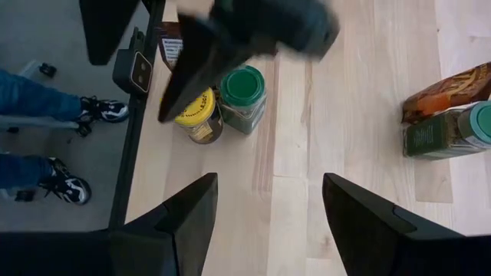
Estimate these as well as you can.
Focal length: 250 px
[request] If a card slides sideways across the lens and the packet near (x=453, y=90) is still visible after the green-lidded jar is hidden, which side did the card come from, right or left?
[reply] Left.
[request] Which way does the packet near (x=453, y=90) slide in the picture if it's pulled away from the green-lidded jar, right or left?
[reply] Right.
